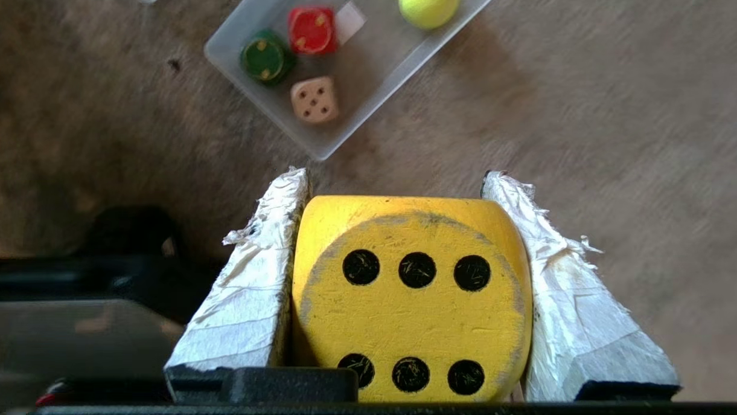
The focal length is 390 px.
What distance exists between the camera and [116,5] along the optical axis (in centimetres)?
47.3

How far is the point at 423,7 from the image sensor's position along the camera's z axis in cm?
42.0

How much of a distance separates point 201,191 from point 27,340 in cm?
26.8

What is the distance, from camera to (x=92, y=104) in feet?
1.704

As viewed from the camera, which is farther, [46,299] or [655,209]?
[655,209]

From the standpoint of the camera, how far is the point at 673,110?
1.701ft

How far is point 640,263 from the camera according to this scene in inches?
24.10

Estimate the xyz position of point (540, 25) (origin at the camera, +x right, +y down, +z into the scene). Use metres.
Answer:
(0.212, -0.225, 0.477)

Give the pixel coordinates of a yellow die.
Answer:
[409,295]

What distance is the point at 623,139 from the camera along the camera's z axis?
53.2 centimetres

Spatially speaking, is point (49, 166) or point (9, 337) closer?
point (9, 337)

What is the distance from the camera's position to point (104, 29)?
48.4 centimetres

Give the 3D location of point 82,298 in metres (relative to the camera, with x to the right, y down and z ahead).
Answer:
(-0.249, 0.079, 0.331)

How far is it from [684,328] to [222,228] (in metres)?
0.792

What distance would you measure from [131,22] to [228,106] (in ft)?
0.497

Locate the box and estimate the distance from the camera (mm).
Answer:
[376, 66], 495 mm

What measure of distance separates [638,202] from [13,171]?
3.013 ft

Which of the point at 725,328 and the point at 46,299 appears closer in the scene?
the point at 46,299

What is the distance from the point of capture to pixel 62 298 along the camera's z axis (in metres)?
0.331
